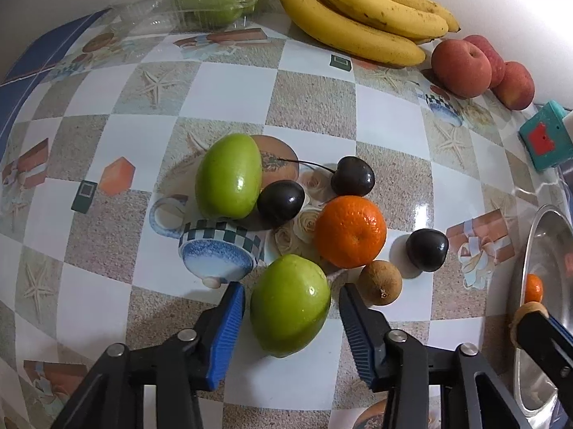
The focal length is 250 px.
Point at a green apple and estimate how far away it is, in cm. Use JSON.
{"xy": [290, 298], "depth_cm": 10.7}
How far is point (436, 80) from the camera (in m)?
0.218
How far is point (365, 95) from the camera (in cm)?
18.5
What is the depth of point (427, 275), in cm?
15.4
